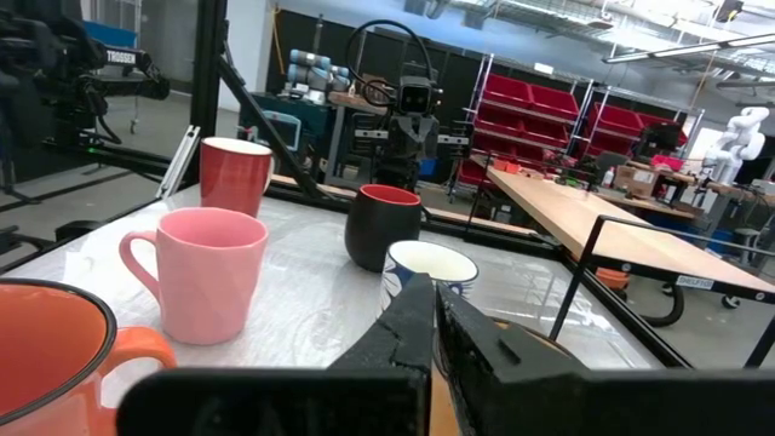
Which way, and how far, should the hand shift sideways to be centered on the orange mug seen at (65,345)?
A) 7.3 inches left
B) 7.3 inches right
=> A) 7.3 inches left
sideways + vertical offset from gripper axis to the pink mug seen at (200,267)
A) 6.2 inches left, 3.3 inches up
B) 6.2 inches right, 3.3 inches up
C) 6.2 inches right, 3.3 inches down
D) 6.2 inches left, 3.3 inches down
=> D) 6.2 inches left, 3.3 inches down
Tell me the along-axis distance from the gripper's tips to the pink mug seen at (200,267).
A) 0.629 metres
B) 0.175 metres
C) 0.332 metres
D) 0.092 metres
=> B) 0.175 metres
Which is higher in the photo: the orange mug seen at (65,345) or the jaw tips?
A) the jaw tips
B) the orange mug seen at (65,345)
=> A) the jaw tips
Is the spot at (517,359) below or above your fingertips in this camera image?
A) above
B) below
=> B) below
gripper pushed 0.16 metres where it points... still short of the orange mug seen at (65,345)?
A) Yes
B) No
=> B) No
